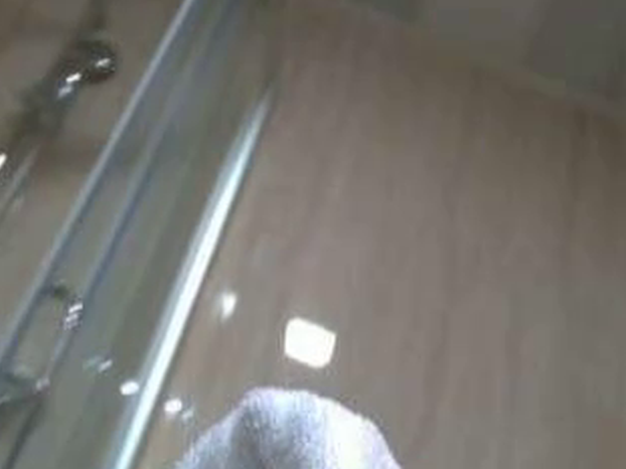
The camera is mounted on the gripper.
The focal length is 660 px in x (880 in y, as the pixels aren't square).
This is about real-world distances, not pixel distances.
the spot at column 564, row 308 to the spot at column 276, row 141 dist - 0.76 metres
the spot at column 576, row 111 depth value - 1.85 metres
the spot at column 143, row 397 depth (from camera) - 1.24 metres
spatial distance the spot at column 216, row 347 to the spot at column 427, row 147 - 0.70 metres
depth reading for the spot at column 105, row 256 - 0.96 metres
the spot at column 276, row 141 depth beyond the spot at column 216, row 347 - 0.29 metres
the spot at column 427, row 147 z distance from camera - 1.71 metres
